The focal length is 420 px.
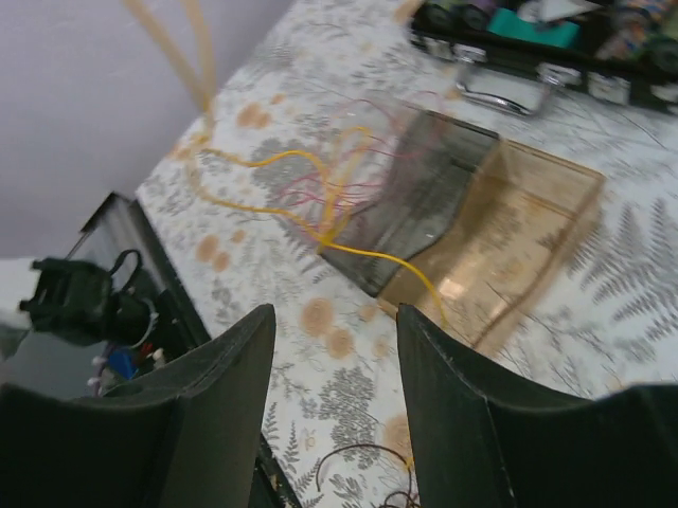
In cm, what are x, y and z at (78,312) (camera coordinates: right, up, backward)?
(-27.8, -5.8, -44.1)

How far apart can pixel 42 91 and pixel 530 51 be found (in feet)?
2.16

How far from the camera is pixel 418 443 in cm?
10.6

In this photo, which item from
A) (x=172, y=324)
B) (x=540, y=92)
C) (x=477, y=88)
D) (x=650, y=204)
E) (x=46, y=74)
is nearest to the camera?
(x=650, y=204)

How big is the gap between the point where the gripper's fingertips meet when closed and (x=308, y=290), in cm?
29.1

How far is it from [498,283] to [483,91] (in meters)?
0.21

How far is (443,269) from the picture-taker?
36.0 cm

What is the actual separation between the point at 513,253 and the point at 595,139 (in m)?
0.12

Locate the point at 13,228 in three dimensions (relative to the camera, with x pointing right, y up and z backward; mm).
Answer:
(-543, 51, -685)

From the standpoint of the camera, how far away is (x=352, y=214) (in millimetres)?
374

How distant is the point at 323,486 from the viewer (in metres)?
0.35

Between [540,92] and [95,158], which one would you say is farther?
[95,158]

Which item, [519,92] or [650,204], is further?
[519,92]

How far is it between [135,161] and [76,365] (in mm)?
358

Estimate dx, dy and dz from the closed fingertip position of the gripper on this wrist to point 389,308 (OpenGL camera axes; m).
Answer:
(0.039, -0.018, -0.162)

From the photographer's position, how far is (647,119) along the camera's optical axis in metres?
0.33

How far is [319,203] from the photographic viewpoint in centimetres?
47.9

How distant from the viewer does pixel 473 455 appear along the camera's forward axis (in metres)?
0.06

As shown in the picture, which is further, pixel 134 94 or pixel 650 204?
pixel 134 94

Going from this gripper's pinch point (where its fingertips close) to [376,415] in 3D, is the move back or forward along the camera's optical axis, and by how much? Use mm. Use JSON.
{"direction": "forward", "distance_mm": 201}

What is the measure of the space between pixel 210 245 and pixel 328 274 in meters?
0.20

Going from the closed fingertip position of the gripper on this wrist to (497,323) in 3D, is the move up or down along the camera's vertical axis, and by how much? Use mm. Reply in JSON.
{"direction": "down", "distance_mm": 32}

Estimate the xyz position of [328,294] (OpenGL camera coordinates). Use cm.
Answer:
(-1.1, -3.7, -42.3)

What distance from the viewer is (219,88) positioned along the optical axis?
0.71 metres

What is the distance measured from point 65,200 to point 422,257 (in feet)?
2.19

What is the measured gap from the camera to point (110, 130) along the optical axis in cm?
69.0

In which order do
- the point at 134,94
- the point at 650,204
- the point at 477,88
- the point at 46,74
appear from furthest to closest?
the point at 134,94
the point at 46,74
the point at 477,88
the point at 650,204
